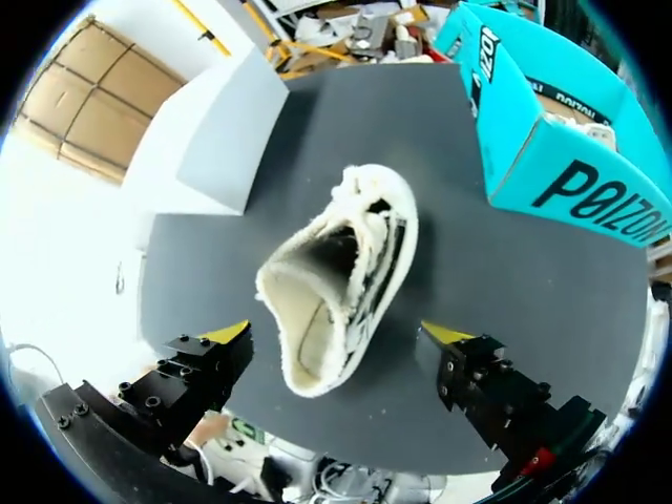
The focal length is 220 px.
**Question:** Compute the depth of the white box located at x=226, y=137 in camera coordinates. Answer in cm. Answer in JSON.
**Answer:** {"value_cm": 27.1}

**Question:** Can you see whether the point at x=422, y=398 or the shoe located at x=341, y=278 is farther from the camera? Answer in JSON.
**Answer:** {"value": "point at x=422, y=398"}

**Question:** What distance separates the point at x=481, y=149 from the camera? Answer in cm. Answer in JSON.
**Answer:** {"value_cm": 22.6}

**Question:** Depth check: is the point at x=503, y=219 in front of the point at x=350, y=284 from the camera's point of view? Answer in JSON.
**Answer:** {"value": false}

